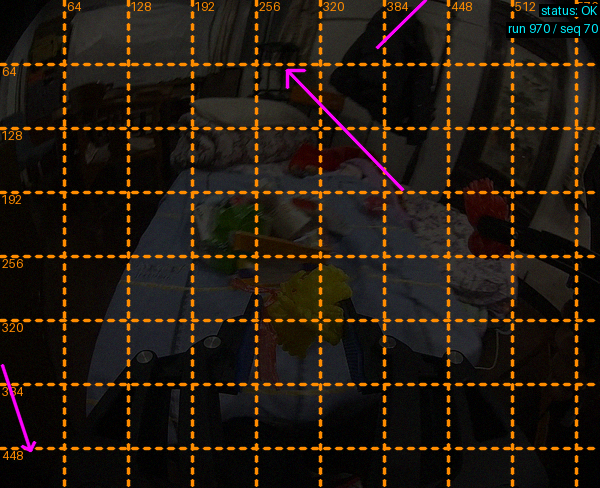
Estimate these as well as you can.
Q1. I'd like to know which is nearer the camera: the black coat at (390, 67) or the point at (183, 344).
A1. the point at (183, 344)

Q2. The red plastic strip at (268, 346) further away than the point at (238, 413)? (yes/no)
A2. no

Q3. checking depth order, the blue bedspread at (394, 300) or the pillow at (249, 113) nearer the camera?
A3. the blue bedspread

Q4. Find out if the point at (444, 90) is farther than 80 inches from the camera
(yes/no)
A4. no

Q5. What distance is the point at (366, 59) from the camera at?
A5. ~27.1 inches

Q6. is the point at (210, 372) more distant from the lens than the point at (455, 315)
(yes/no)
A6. no

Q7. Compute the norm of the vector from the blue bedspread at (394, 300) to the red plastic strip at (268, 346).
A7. ~9.0 inches

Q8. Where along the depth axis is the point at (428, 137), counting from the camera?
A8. ~50.6 inches

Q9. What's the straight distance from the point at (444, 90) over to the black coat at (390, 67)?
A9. ~29.4 inches

